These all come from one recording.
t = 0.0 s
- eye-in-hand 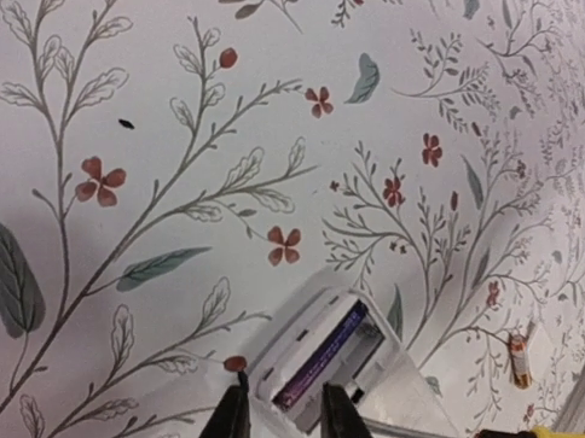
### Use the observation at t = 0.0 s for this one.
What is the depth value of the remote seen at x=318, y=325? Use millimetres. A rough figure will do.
130 mm

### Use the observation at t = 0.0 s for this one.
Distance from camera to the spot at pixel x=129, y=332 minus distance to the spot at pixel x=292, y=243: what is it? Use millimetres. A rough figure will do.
-32 mm

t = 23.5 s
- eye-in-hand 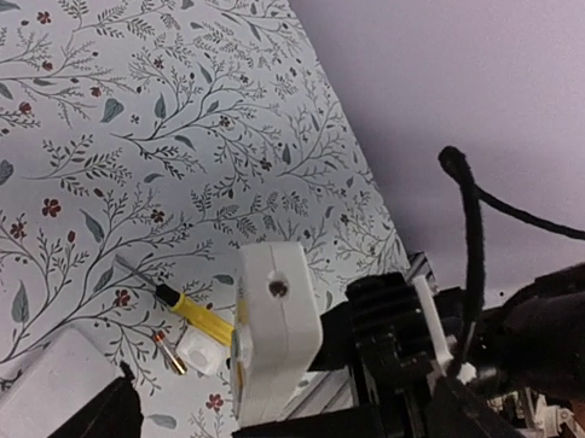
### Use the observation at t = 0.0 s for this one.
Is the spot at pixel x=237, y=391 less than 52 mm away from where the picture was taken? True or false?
false

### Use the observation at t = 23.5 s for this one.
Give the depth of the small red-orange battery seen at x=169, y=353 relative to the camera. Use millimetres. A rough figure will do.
332 mm

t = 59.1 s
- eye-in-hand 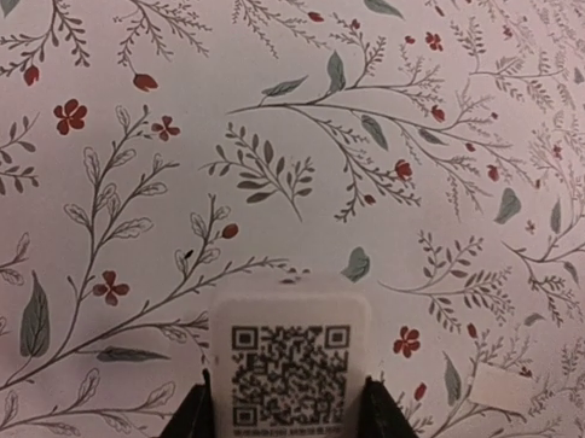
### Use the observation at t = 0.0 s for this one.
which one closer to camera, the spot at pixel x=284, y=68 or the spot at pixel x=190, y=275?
the spot at pixel x=190, y=275

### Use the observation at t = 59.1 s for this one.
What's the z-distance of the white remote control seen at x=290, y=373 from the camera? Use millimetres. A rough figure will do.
83 mm

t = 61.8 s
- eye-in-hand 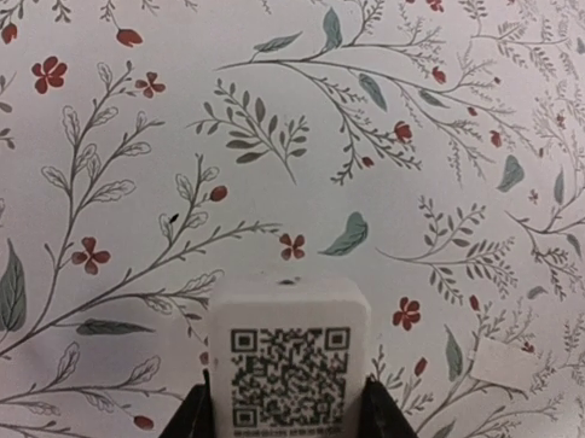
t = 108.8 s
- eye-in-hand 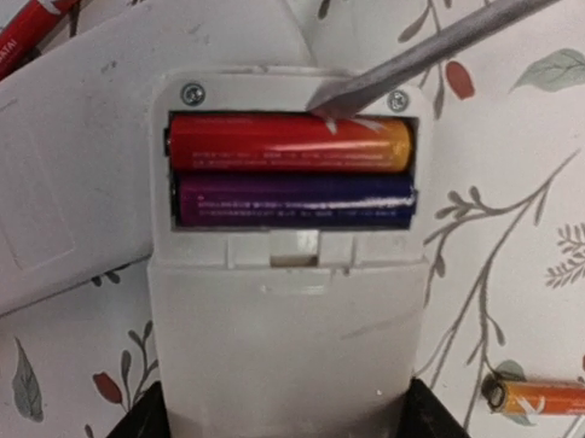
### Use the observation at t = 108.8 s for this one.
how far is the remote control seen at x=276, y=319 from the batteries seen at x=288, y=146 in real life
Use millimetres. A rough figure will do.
33 mm

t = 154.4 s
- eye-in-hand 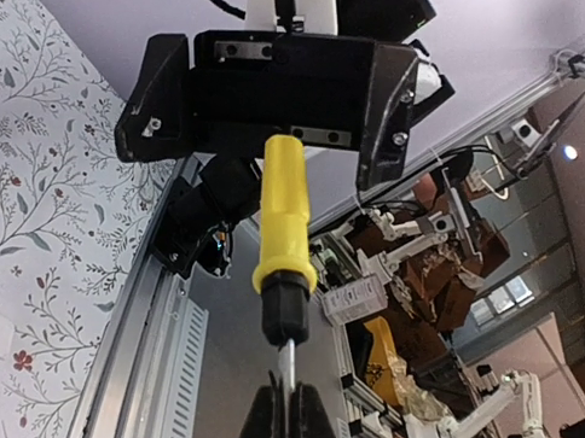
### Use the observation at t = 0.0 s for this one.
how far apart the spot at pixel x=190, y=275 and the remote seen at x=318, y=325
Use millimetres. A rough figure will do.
44 mm

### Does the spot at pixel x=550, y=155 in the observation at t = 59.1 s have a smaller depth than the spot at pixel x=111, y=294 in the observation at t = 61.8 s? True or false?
false

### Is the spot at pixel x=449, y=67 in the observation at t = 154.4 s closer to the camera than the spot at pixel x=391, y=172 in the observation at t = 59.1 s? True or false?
false

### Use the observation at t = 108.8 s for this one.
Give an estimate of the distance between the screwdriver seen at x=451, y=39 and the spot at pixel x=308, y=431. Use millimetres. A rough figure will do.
83 mm

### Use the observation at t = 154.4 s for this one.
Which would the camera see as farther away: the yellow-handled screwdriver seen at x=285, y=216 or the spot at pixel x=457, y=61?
the spot at pixel x=457, y=61

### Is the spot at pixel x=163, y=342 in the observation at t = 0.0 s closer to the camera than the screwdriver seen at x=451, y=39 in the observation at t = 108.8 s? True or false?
false

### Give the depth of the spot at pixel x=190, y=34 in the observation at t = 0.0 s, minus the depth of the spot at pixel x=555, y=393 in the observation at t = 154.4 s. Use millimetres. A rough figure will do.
-2528 mm

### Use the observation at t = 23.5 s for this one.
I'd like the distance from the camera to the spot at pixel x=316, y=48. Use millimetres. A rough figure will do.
764 mm

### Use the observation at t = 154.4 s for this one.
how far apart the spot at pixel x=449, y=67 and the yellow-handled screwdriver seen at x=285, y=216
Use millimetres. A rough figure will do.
680 mm

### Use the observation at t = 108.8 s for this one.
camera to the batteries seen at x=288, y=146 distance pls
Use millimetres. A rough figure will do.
72 mm

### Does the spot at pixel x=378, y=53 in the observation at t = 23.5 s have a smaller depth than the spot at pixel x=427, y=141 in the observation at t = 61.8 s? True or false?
false

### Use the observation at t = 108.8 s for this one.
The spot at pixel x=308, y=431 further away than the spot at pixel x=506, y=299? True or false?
false

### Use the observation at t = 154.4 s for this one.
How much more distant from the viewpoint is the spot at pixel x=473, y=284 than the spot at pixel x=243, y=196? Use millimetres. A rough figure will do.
3878 mm

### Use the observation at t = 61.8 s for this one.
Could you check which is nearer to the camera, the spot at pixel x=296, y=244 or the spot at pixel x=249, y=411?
the spot at pixel x=249, y=411

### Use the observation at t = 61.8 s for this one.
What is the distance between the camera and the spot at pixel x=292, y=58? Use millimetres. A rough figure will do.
190 mm

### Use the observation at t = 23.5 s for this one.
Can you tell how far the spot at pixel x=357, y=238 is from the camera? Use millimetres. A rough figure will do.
619 mm

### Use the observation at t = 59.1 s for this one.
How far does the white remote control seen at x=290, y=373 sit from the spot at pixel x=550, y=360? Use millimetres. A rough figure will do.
251 mm

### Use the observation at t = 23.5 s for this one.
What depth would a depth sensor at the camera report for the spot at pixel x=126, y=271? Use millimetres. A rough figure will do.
336 mm

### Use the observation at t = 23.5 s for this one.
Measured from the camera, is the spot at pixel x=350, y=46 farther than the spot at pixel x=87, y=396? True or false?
true

